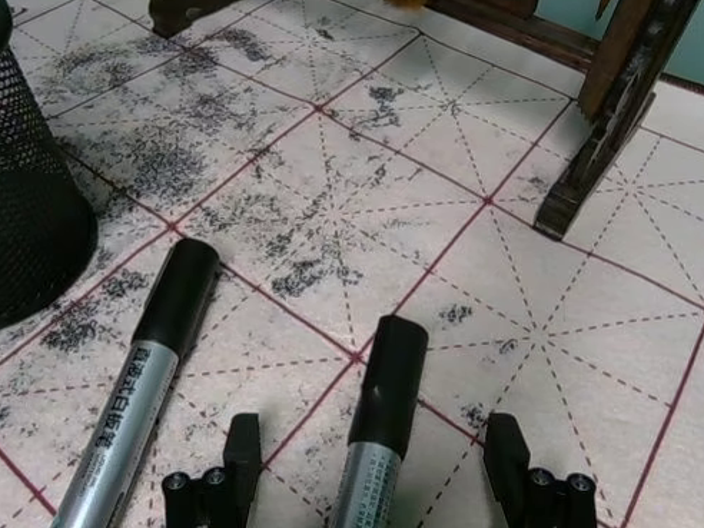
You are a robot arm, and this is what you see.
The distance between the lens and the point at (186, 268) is 8.4 inches.
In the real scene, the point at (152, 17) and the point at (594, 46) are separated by 9.8 inches, point to point.
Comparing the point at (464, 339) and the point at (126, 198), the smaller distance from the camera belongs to the point at (464, 339).
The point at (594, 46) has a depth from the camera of 9.2 inches.
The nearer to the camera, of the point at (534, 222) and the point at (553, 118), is the point at (534, 222).
